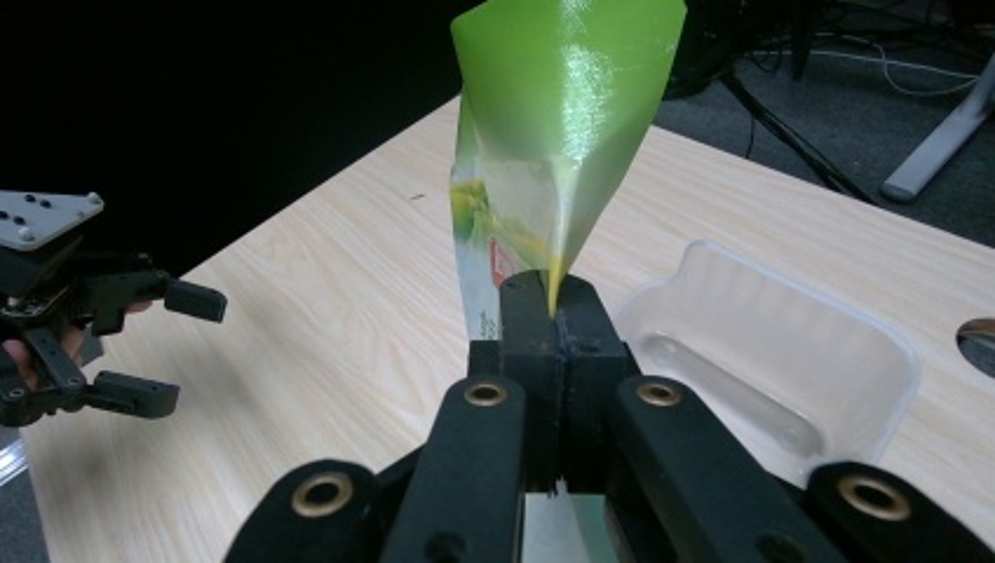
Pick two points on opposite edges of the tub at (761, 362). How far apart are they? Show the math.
True size ≈ 15.1 cm
Edge pixels: (631, 298), (895, 430)
Size in pixels = √((895 - 631)² + (430 - 298)²) = 295 px
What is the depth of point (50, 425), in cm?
40.3
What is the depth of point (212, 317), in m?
0.360
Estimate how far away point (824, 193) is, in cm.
41.7
